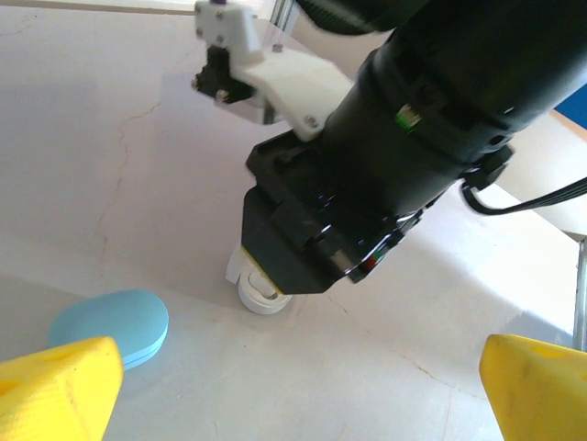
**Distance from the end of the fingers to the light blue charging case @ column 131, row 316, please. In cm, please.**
It measures 14.0 centimeters.

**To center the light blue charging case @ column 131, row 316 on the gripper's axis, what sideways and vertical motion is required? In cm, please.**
Move the gripper 9.2 centimeters to the left and 6.2 centimeters down.

